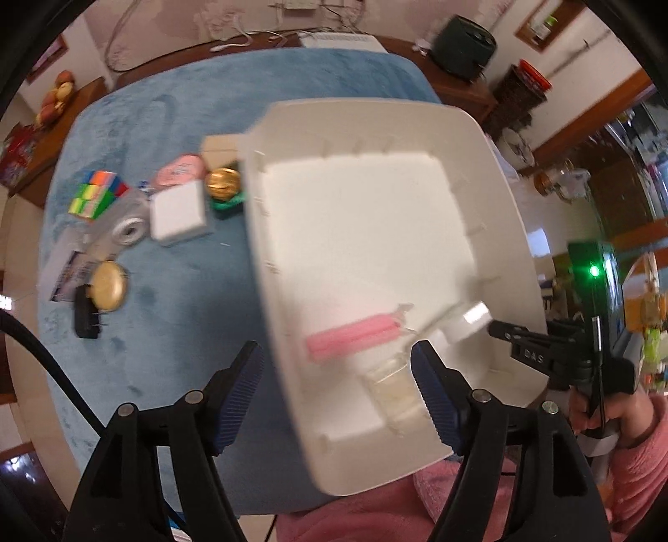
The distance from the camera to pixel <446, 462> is 22.5 cm.
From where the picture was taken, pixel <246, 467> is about 20.2 cm away.
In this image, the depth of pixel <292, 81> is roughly 28.3 cm.
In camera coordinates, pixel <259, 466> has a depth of 20.4 cm.
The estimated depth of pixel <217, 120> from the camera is 25.6 cm.
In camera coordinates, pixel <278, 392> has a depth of 22.3 cm.
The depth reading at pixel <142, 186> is 22.3 cm.
